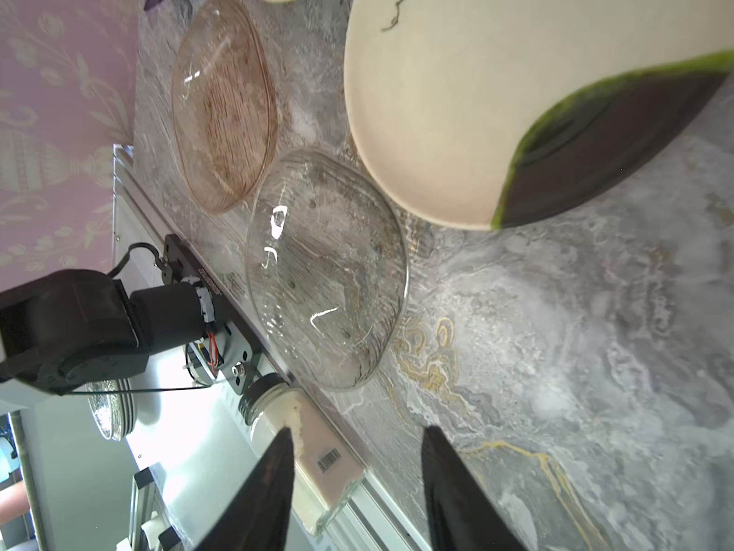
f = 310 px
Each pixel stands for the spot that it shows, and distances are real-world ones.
<question>If I drew a straight line from the point at (191, 101) to the point at (216, 488), how long would it be?</question>
<answer>Approx. 44.0 cm.</answer>
<question>Pick the nearer of the point at (252, 315) and the point at (136, 107).</question>
<answer>The point at (252, 315).</answer>
<question>How much farther away does the point at (216, 488) sit than the point at (450, 287)?</question>
<answer>Approx. 23.5 cm.</answer>
<question>What depth does the camera see the point at (210, 143) at?</question>
<answer>Approx. 29.1 cm.</answer>
<question>please estimate depth for the point at (594, 39)</question>
<answer>Approx. 11.8 cm.</answer>
<question>I want to know how far the point at (191, 101) is from the camera.</question>
<answer>Approx. 30.0 cm.</answer>
